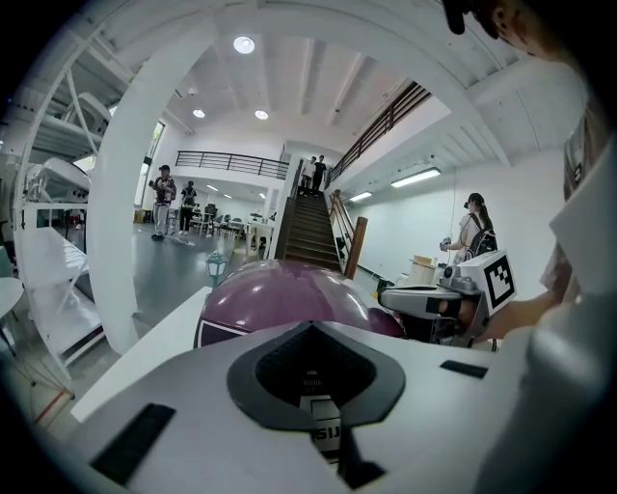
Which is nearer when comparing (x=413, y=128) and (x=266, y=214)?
(x=413, y=128)

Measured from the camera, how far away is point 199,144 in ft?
16.70

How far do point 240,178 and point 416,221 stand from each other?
665.0 centimetres

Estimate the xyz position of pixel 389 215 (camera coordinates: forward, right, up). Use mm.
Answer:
(3699, 2269, 929)

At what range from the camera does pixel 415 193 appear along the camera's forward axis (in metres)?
2.84

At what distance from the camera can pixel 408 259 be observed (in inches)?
112.79

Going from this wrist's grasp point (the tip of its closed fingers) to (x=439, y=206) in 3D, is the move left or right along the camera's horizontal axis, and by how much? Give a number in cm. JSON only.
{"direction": "right", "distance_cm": 252.6}

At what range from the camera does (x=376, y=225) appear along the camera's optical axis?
426.9 cm

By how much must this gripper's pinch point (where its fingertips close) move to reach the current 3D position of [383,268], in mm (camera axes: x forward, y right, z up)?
(3526, 1994, -477)

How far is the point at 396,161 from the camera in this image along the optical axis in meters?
2.41

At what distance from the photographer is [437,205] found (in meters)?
2.26

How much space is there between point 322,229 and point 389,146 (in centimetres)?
256.8

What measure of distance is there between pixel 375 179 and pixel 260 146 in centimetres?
530.0

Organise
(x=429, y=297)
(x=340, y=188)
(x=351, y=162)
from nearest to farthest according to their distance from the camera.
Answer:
(x=429, y=297)
(x=351, y=162)
(x=340, y=188)

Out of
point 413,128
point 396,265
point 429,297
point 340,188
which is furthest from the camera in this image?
point 340,188

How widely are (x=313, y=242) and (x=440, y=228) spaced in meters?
2.68

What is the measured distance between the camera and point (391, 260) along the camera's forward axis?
3.38m

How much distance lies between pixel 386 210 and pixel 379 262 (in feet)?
5.04

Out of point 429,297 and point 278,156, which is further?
point 278,156

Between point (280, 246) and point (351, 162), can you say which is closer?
point (280, 246)

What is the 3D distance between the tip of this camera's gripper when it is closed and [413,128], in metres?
2.63

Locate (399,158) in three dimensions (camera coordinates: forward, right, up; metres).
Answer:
(2.251, 1.736, 1.722)

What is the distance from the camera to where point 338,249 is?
376.0 centimetres

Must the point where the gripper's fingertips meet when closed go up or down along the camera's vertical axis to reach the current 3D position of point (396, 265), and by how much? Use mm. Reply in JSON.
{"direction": "down", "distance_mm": 352}

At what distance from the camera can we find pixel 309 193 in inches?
218.72

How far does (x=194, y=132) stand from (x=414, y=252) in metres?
9.95

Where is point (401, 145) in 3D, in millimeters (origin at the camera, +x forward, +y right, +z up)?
(1745, 1438, 1606)
